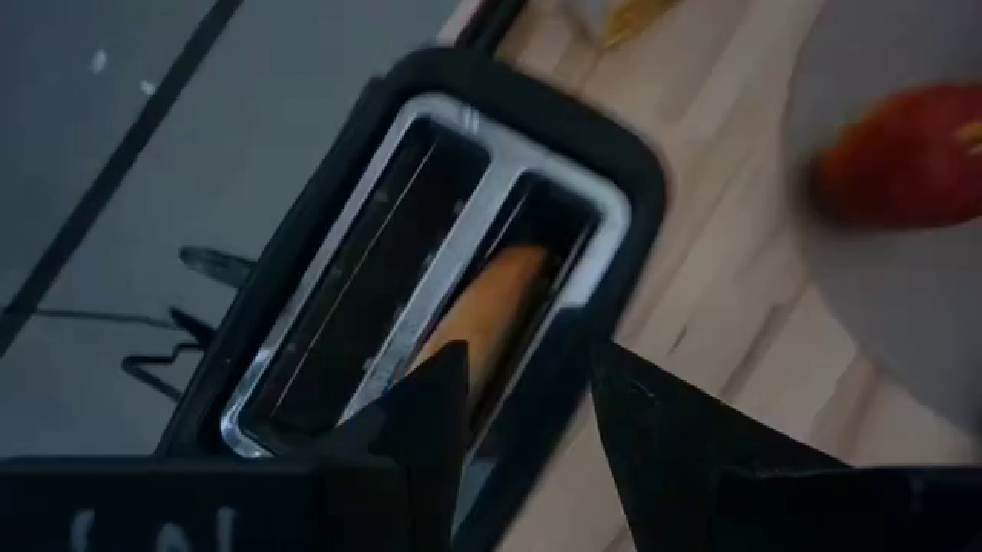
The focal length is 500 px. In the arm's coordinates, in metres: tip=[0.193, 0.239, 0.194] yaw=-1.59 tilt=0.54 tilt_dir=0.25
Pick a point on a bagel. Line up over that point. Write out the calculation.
Bagel: at (491, 307)
Spot straight below the gripper: (551, 366)
Gap right in the image ≈ -0.018 m
Gap up in the image ≈ 0.019 m
Image right, in the arm's axes = (cos(yaw), sin(yaw)) = (cos(-1.59), sin(-1.59)) = (-0.019, -1.000)
Image up, in the arm's axes = (-sin(yaw), cos(yaw)) = (1.000, -0.019)
Move = gap right × image right + gap up × image up = -0.018 × (-0.019, -1.000) + 0.019 × (1.000, -0.019) = (0.019, 0.018) m
Goal = tip + move = (0.193, 0.239) + (0.019, 0.018) = (0.212, 0.257) m
Length of the move = √(0.019² + 0.018²) = 0.026 m
Already lined up (within 0.02 m)? 0.026 ≥ 0.02, so no
